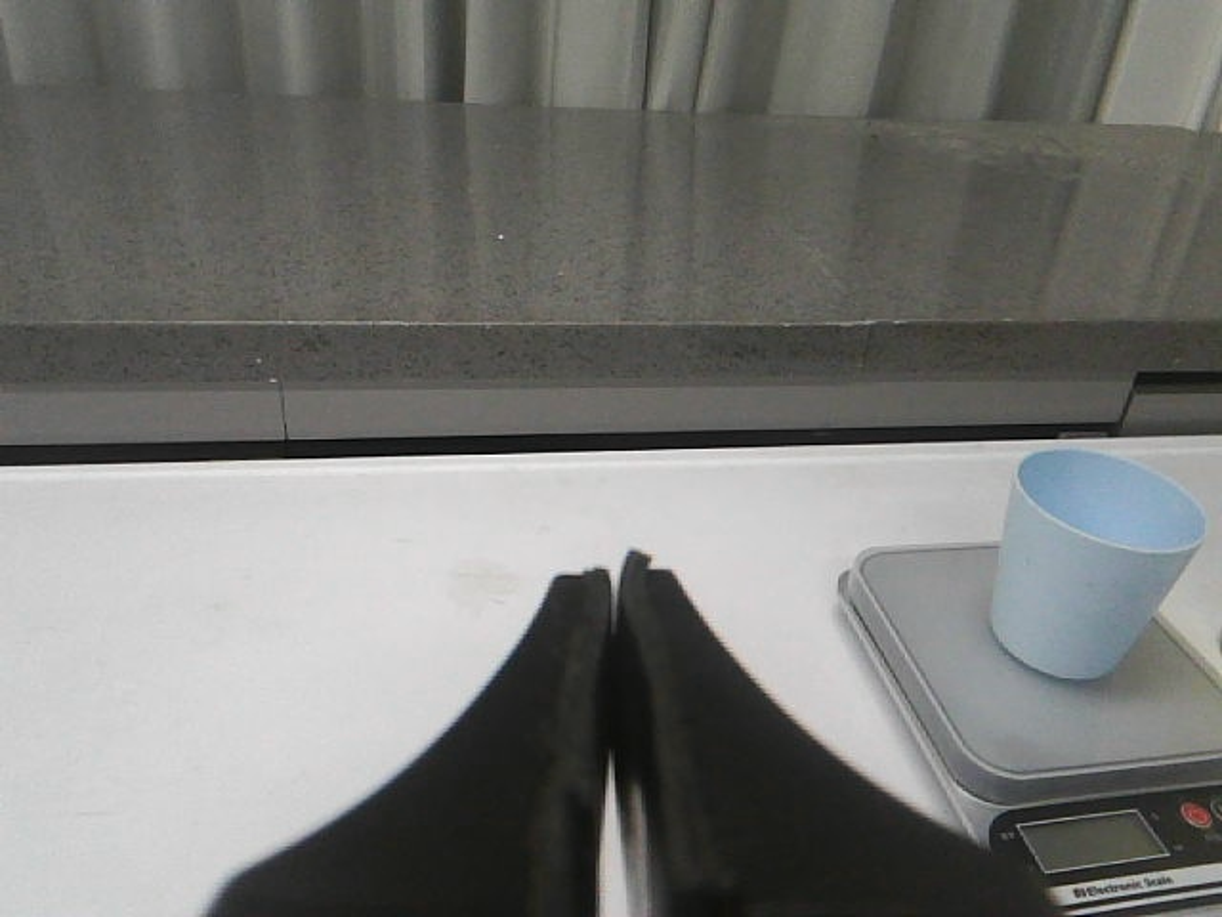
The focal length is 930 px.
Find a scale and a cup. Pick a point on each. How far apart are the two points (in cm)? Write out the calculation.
Scale: pixel (1089, 782), depth: about 37.4 cm
Cup: pixel (1079, 545), depth: about 36.8 cm
Difference across the image: about 9.5 cm
Depth difference = 37.4 - 36.8 = 0.6 cm
Total distance = sqrt(difference across the image^2 + depth difference^2) = sqrt(9.5^2 + 0.6^2) = 9.5 cm
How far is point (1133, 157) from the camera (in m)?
1.05
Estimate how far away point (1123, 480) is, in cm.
41.3
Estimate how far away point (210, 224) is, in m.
0.68
